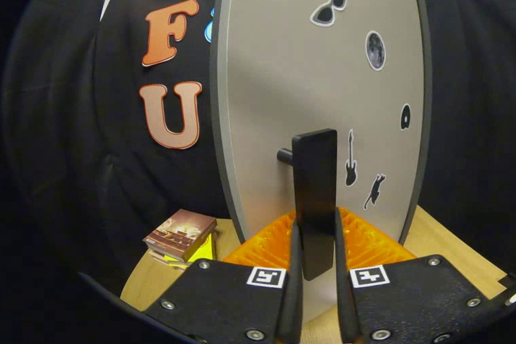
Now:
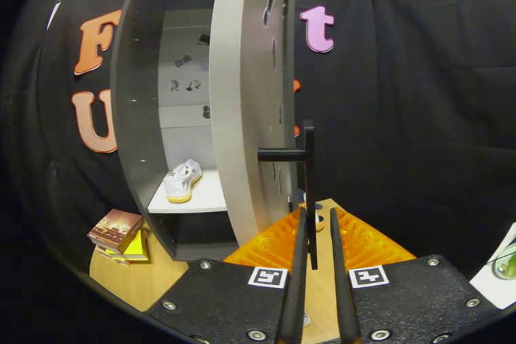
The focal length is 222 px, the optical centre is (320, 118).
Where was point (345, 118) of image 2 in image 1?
[439, 119]
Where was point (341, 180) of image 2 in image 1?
[429, 184]
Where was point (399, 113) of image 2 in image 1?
[490, 116]
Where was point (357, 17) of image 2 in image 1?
[444, 14]
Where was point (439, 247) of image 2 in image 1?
[506, 255]
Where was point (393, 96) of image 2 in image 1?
[484, 98]
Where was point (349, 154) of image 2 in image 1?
[440, 157]
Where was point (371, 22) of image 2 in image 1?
[458, 20]
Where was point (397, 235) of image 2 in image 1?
[470, 242]
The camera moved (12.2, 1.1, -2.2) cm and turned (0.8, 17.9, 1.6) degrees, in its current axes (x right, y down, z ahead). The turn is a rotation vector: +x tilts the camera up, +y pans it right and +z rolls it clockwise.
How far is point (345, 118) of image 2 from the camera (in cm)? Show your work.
Same point in image 1: (439, 119)
Lens distortion: too large to triangulate
Estimated depth ≈ 108.5 cm
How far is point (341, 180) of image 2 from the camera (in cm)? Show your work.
Same point in image 1: (429, 184)
Lens distortion: too large to triangulate
Estimated depth ≈ 111.0 cm
